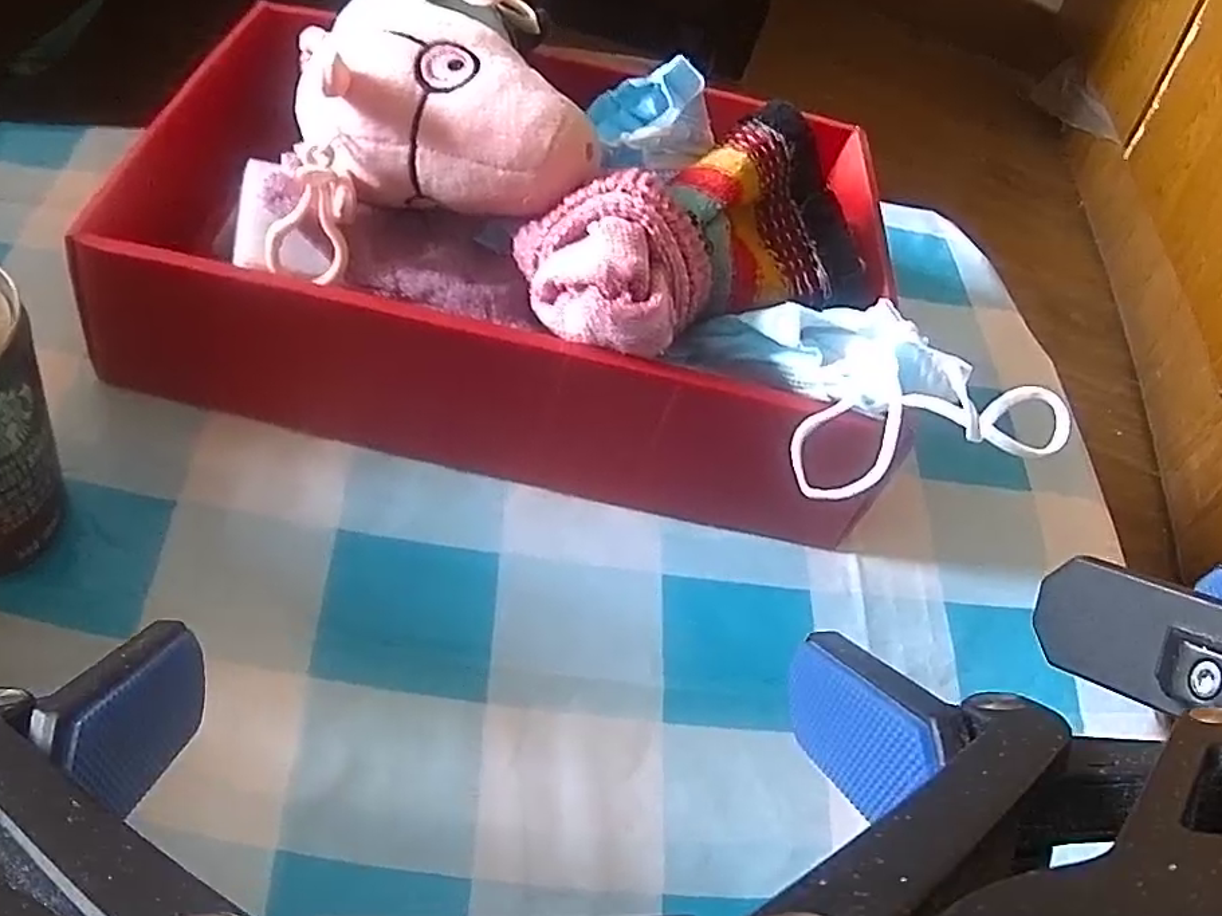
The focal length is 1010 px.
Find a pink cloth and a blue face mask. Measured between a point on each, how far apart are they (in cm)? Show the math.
Pink cloth: pixel (613, 266), depth ~ 28.8 cm
Blue face mask: pixel (844, 357), depth ~ 29.0 cm
Offset in the image plane ~ 7.5 cm
Depth offset = 29.0 - 28.8 = 0.2 cm
Distance = sqrt(offset in the image plane**2 + depth offset**2) = sqrt(7.5**2 + 0.2**2) = 7.5 cm
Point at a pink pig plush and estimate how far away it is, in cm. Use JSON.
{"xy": [420, 102], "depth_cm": 30.5}
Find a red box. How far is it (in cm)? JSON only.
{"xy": [330, 362], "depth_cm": 32.4}
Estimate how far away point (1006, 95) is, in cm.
124.1
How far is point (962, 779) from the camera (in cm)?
8.0
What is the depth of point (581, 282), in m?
0.293
